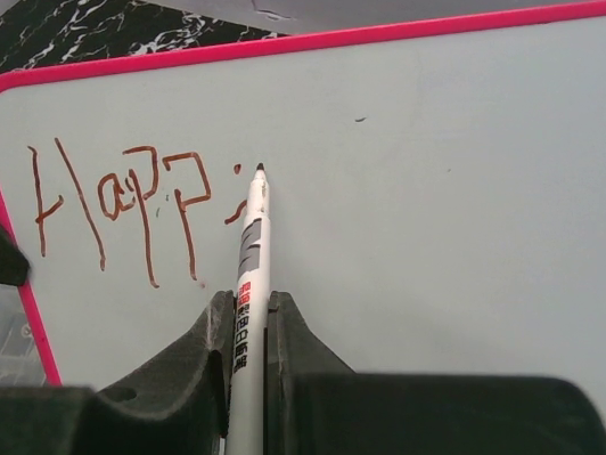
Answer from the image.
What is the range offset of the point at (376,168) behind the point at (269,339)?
4.1 in
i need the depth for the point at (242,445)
3.8 in
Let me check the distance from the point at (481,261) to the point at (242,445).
6.2 in
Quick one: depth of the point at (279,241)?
8.5 in
